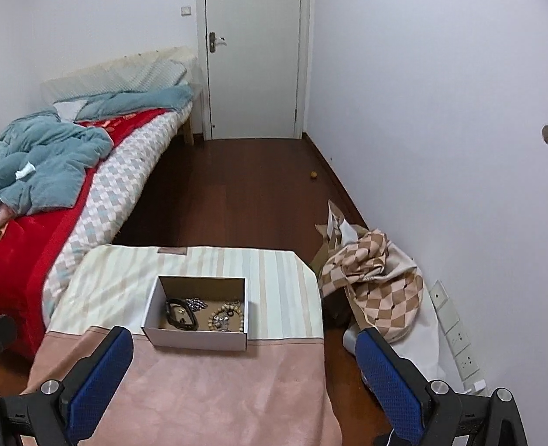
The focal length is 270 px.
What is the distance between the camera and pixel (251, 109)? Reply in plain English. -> The z-distance from the camera to pixel (251, 109) is 93.1 in.
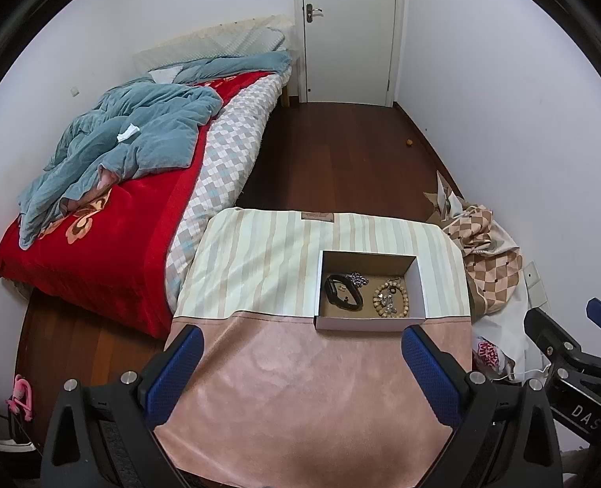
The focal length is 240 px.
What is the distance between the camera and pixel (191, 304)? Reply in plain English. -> The z-distance from the camera to pixel (191, 304) is 16.9 in.
